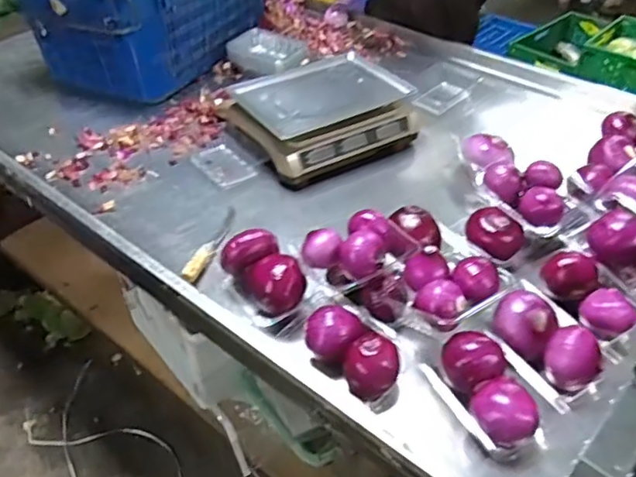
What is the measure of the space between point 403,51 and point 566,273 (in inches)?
26.47

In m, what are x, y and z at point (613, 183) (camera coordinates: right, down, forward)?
(0.407, -0.076, 0.798)

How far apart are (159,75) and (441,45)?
1.905 feet

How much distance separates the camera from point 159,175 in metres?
1.03

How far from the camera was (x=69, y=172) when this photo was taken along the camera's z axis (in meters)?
1.03

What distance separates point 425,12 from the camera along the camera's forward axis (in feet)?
4.00

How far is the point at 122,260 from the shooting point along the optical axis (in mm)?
879

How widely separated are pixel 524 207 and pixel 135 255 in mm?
569

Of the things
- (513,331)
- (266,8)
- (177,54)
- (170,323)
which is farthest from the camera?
(266,8)

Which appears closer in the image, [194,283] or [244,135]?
[194,283]

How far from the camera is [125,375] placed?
139.3 centimetres

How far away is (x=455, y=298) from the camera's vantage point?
0.70 metres

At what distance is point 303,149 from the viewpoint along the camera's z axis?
98.2cm

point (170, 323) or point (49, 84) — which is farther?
point (49, 84)

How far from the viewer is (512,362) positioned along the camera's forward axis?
0.71 metres

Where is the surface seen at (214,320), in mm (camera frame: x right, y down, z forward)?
(-139, 110, 779)

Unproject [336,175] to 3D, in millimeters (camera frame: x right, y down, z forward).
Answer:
(33, -111, 1023)

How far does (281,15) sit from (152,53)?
1.212 ft

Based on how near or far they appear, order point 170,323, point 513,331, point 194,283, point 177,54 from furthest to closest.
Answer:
1. point 177,54
2. point 170,323
3. point 194,283
4. point 513,331

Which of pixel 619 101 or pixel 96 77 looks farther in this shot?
pixel 96 77

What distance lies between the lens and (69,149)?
3.555ft

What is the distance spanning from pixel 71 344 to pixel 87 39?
2.564 ft

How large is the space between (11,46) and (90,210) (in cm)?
68.3
